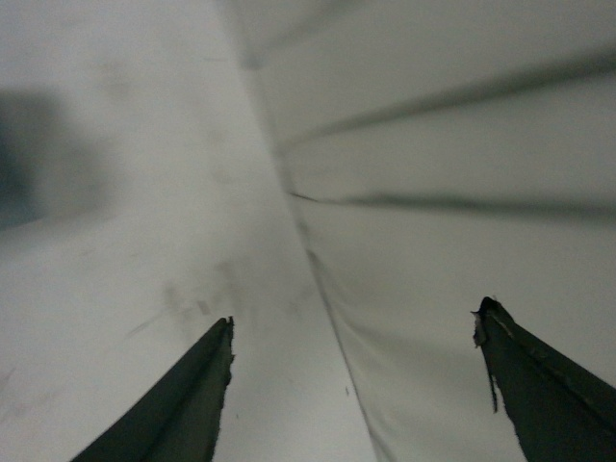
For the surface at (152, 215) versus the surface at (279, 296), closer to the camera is the surface at (152, 215).
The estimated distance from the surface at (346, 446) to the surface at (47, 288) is 38.3cm.
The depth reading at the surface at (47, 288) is 27.0cm.
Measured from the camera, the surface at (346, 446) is 47.4cm away.
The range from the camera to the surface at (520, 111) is 18.6cm.
